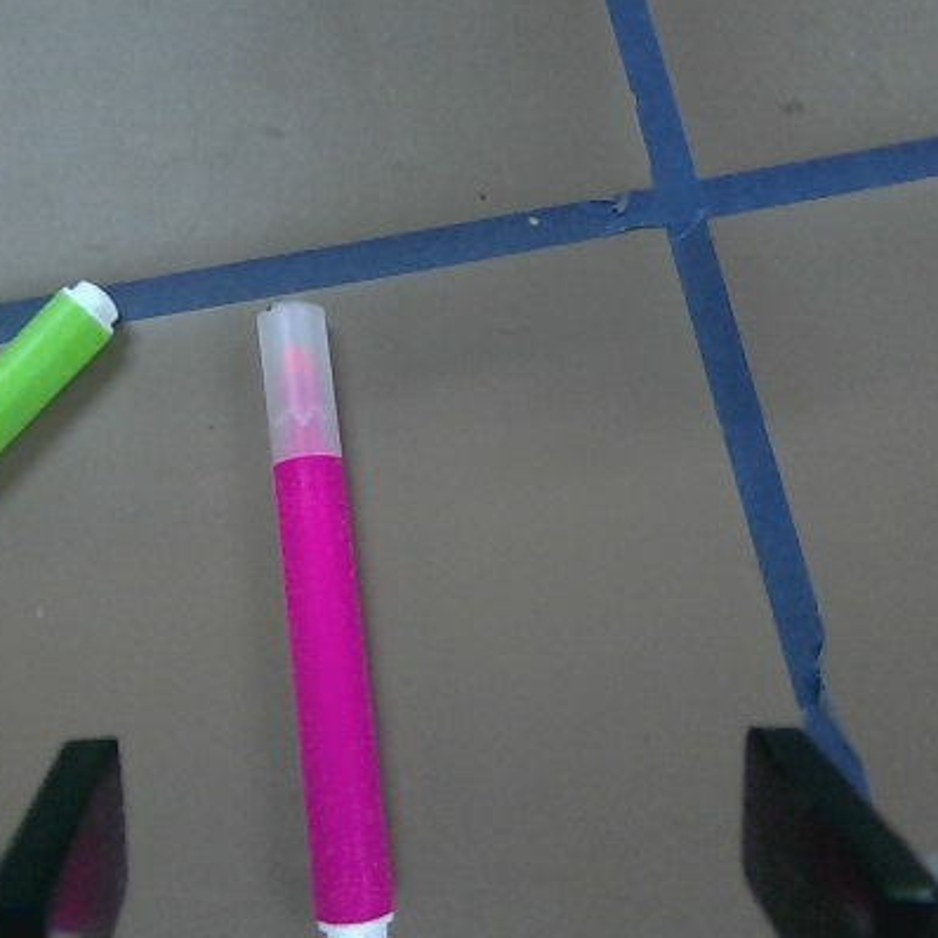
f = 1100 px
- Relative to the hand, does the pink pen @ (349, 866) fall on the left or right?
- Left for the pink pen @ (349, 866).
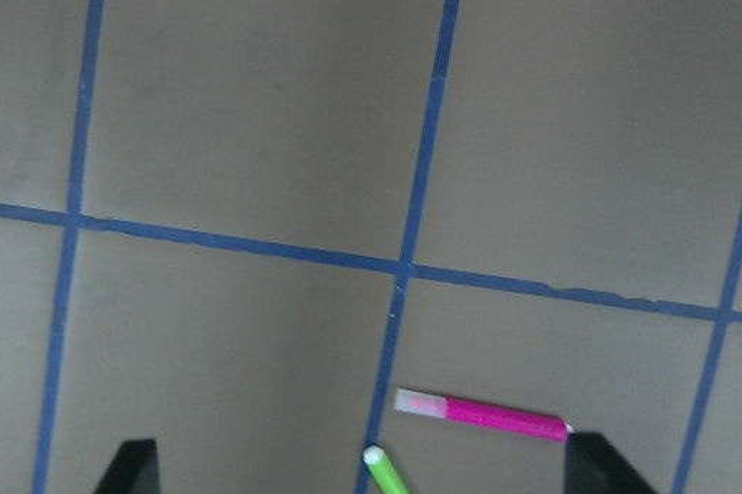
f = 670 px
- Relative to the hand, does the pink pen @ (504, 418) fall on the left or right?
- Right for the pink pen @ (504, 418).
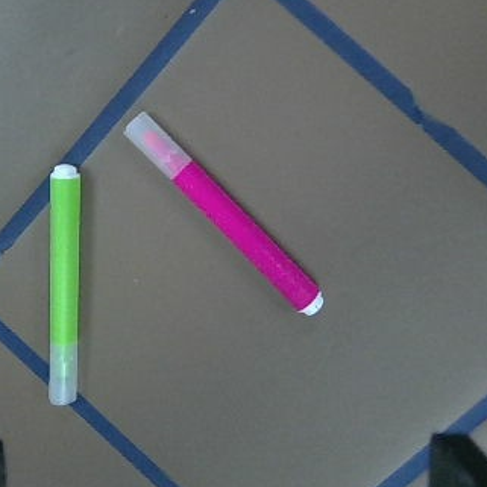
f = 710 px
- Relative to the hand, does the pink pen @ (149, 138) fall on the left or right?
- Left for the pink pen @ (149, 138).
